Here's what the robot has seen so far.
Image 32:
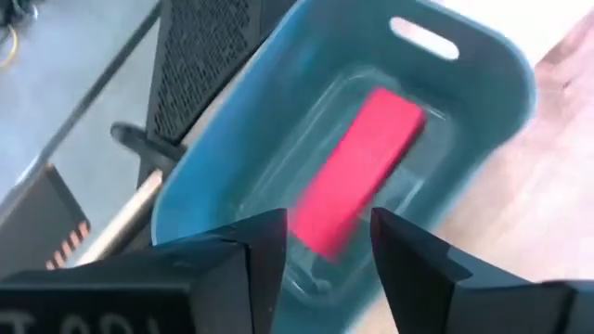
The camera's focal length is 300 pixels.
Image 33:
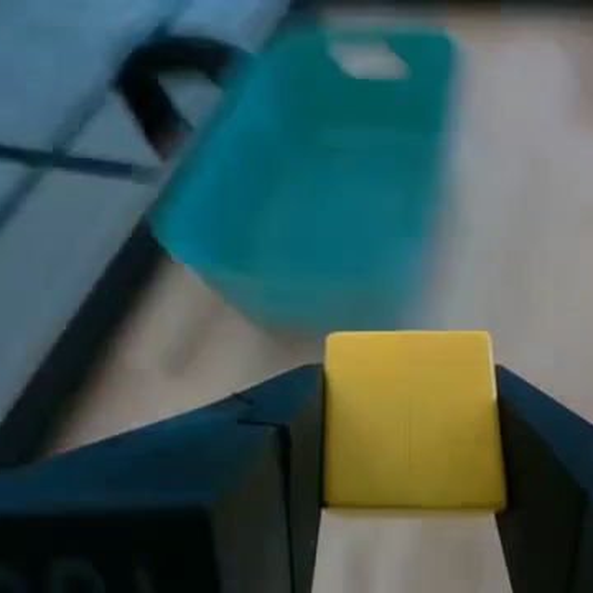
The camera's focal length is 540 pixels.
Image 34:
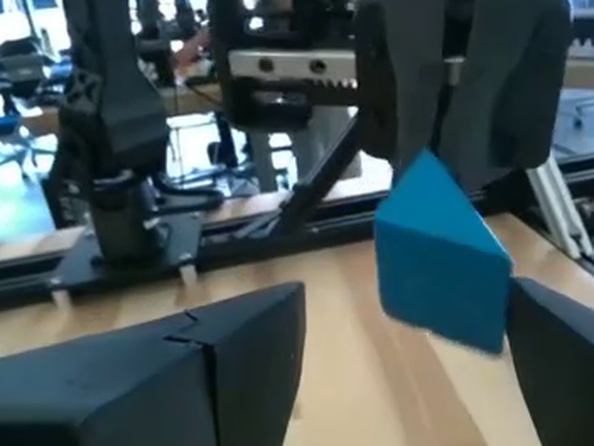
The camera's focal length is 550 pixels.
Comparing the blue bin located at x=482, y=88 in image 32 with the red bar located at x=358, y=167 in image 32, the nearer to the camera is the blue bin.
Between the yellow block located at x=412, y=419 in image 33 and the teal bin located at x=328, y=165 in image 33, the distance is 22.0 cm.
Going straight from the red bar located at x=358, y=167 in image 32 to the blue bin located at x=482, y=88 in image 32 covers 6.8 cm.
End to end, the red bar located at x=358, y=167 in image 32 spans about 9.5 cm.
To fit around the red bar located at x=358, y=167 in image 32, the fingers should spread 3.3 cm.
